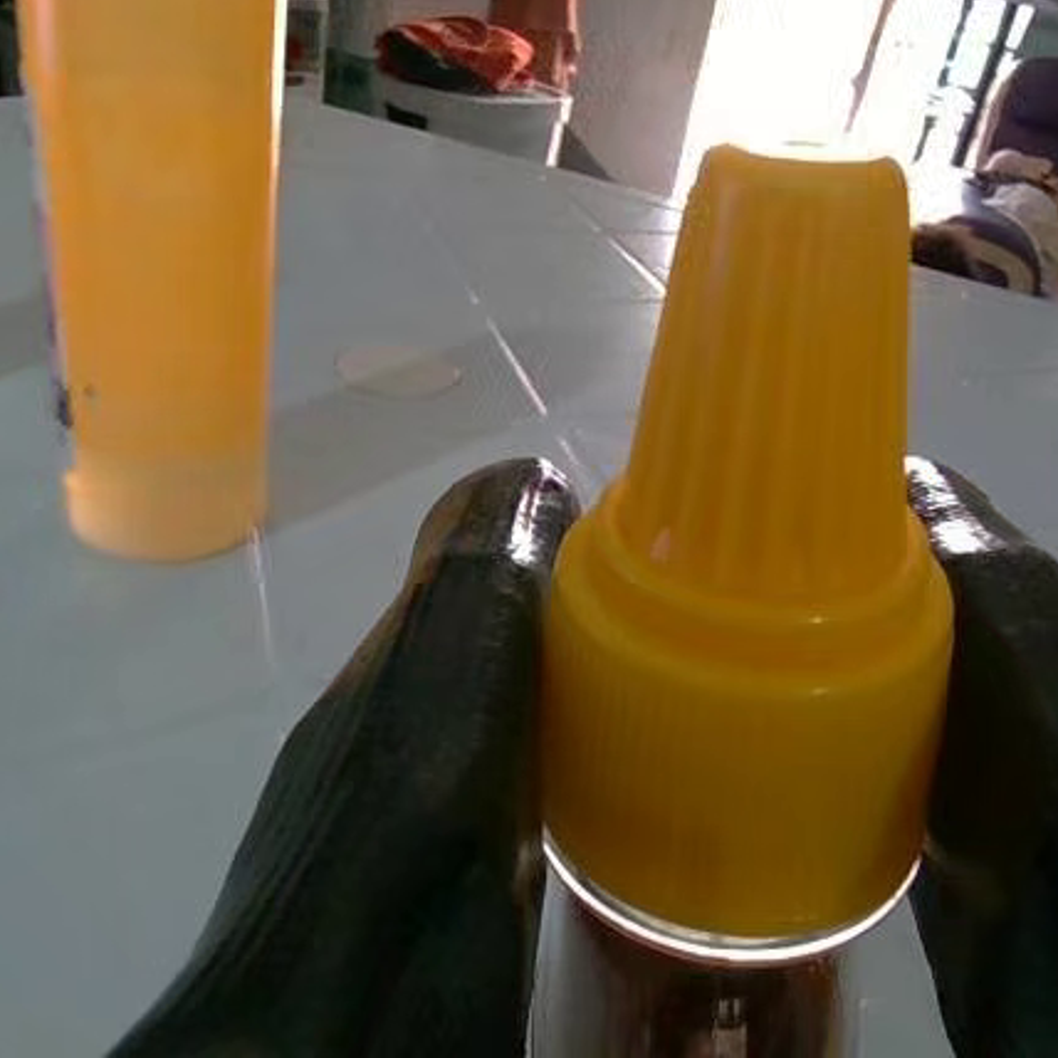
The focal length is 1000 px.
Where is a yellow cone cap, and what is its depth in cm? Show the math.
Location: (745, 639)
Edge pixels: (724, 934), (789, 156)
Size in the image = √((789 − 724)² + (934 − 156)²) = 781 px
True size ≈ 5.2 cm
Depth = focal length × true size ÷ size in the image = 1000 × 5.2 ÷ 781 = 6.7 cm
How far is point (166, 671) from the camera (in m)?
0.219
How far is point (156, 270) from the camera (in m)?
0.227
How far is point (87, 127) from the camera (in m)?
0.207
